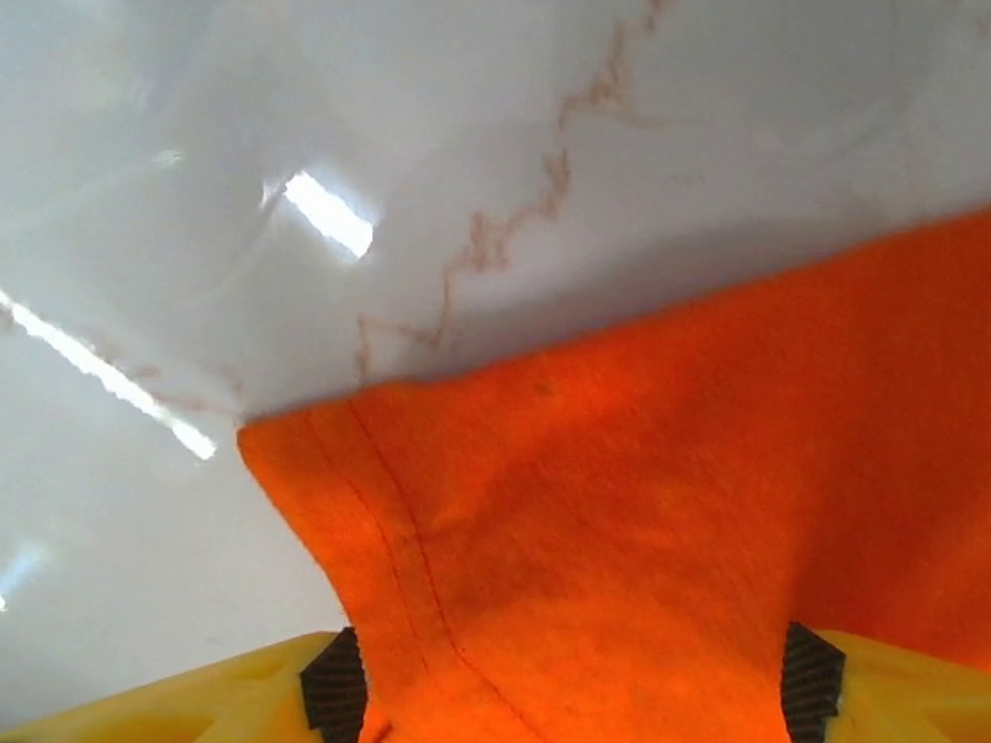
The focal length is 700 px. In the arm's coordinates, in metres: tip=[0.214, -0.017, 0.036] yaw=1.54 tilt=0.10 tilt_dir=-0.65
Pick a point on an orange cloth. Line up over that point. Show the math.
Orange cloth: at (571, 540)
Spot straight below the gripper: (575, 586)
Gap right in the picture ~ 0.000 m
Gap up in the picture ~ 0.007 m
Picture right, in the arm's axes = (cos(yaw), sin(yaw)) = (cos(1.54), sin(1.54)) = (0.031, 1.000)
Picture up, in the arm's axes = (-sin(yaw), cos(yaw)) = (-1.000, 0.031)
Move = gap right * picture right + gap up * picture up = 0.000 * (0.031, 1.000) + 0.007 * (-1.000, 0.031) = (-0.007, 0.000) m
Target = tip + move = (0.214, -0.017) + (-0.007, 0.000) = (0.207, -0.017) m
Length of the move = sqrt((-0.007)**2 + 0.000**2) = 0.007 m
Lined up before the move (within 0.02 m)? 0.007 < 0.02, so yes
